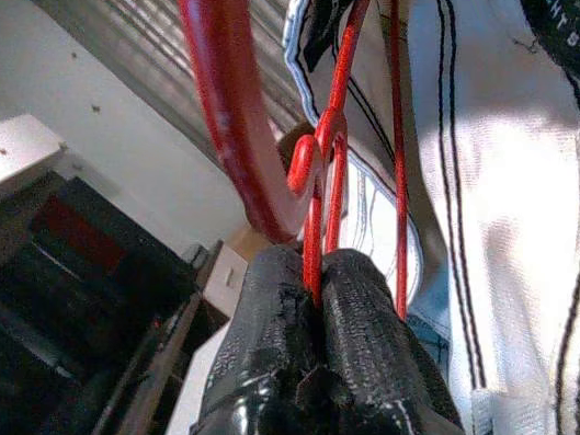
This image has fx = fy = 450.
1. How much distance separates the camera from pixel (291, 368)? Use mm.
Depth: 61 mm.
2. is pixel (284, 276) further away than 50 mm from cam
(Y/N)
Y
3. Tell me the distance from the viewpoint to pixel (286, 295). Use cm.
Depth: 7.2 cm.
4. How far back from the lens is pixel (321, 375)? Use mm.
It's 62 mm away.
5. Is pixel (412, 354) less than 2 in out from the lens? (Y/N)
N
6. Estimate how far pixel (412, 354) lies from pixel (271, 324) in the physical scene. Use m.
0.021 m
